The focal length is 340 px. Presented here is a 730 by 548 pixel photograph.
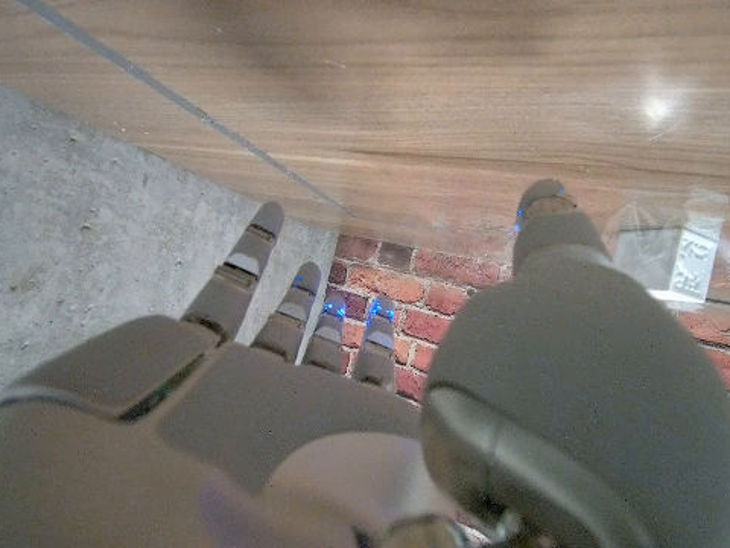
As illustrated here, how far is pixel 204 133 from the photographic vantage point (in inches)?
12.98

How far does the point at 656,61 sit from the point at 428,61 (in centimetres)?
8.6

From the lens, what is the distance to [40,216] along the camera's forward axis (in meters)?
0.364

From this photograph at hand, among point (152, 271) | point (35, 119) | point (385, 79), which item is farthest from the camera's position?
point (152, 271)

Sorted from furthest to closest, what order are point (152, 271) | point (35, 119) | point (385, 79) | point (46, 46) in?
point (152, 271)
point (35, 119)
point (46, 46)
point (385, 79)

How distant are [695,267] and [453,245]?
0.380m

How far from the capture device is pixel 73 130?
1.239 ft

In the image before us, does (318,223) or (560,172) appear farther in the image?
(318,223)

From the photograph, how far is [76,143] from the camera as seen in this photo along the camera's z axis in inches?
15.08

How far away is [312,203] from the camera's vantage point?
1.838ft

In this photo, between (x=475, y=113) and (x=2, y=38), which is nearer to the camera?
(x=475, y=113)

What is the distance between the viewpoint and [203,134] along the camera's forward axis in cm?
33.5

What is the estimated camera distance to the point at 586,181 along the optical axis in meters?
0.254

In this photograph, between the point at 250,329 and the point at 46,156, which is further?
the point at 250,329

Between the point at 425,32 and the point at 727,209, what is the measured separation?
26.0 cm

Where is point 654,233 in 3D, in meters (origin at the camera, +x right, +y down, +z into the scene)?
(0.263, -0.033, 0.321)

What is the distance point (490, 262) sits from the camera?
0.759 m

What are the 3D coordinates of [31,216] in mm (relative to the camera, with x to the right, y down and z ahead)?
(-365, -57, 357)

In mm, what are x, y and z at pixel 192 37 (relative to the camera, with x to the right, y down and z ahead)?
(-91, -114, 177)

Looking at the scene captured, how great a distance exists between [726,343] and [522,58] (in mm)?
753

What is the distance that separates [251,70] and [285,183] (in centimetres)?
26.5

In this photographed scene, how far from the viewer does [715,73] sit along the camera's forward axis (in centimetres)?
13.6

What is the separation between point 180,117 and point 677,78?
0.335m
